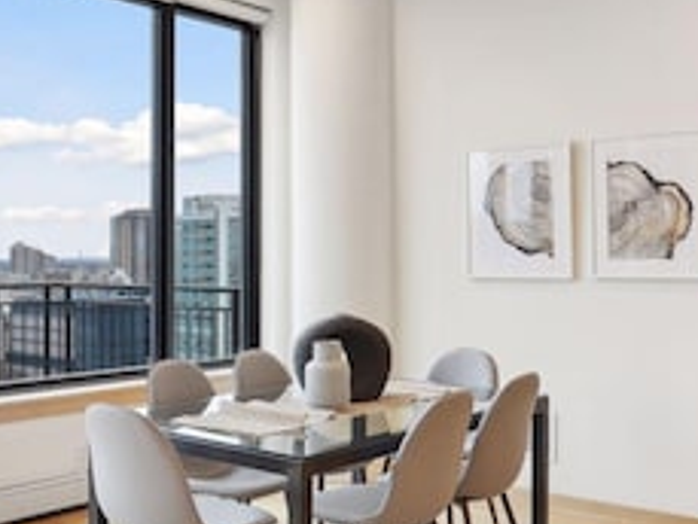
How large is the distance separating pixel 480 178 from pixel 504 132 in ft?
0.85

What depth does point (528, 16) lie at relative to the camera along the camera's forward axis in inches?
194

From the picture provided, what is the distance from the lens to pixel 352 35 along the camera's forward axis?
5.26 metres

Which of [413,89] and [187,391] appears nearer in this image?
[187,391]

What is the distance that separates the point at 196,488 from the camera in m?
3.15

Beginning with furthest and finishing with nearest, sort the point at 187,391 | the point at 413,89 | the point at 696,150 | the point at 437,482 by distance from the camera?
the point at 413,89 → the point at 696,150 → the point at 187,391 → the point at 437,482

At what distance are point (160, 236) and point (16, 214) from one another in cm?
85

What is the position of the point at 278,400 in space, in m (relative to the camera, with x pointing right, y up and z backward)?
(-0.28, -0.53, -3.65)

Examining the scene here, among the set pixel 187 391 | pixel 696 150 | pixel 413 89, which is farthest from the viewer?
pixel 413 89

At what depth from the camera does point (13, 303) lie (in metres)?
4.76

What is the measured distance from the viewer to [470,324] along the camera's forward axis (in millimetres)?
5140

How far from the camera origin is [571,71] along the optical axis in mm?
4813

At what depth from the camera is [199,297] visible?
5610 mm

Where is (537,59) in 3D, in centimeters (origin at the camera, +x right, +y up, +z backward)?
(92, 101, -491)

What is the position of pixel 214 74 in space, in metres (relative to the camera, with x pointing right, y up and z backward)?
(-0.81, 1.12, -5.71)

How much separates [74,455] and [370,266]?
6.05ft

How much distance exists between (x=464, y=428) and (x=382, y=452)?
0.83ft

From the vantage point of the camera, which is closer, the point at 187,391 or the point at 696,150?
the point at 187,391

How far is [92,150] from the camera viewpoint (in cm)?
506

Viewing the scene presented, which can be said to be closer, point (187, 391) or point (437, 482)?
point (437, 482)

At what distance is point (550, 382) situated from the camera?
4.89 meters

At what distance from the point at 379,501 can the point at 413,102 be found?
9.15 feet

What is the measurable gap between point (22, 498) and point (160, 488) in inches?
81.0
